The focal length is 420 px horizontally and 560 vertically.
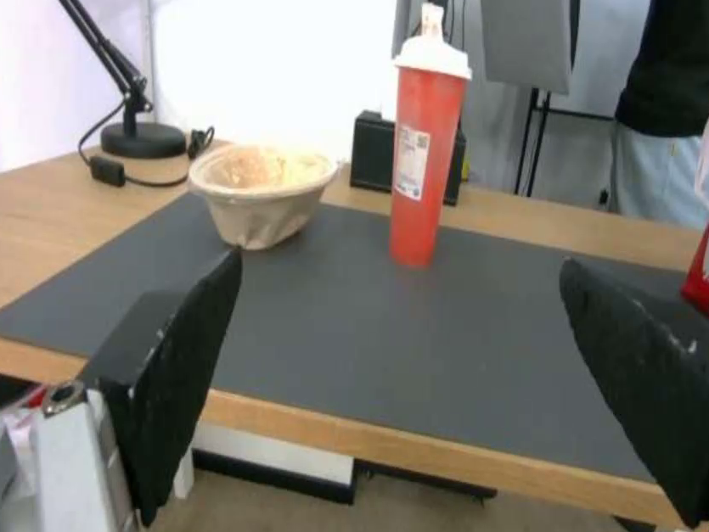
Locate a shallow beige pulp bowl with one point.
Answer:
(263, 191)

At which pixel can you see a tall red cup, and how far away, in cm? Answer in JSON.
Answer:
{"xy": [424, 148], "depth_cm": 45.0}

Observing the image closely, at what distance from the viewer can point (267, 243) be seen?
481 millimetres

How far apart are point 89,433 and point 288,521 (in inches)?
47.24

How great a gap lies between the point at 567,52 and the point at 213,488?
6.151 feet

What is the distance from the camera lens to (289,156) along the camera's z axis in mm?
587

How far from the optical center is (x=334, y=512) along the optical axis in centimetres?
118.0

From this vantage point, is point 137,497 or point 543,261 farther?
point 543,261

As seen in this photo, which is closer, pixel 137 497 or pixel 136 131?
pixel 137 497

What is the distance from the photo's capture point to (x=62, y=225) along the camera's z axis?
0.478m

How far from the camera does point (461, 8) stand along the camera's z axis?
2.776 meters

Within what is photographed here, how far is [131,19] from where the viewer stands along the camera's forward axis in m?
0.897

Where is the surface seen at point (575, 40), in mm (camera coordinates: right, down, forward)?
(1027, -787, 1894)

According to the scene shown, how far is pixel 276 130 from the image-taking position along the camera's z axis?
942 mm

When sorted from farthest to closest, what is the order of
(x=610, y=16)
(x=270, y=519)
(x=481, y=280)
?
(x=610, y=16)
(x=270, y=519)
(x=481, y=280)

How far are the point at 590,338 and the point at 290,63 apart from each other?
88.5 centimetres

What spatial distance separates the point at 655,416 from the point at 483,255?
48.5 centimetres

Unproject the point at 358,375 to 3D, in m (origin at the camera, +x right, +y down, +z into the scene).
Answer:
(0.004, 0.065, 0.330)

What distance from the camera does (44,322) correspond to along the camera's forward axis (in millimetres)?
330
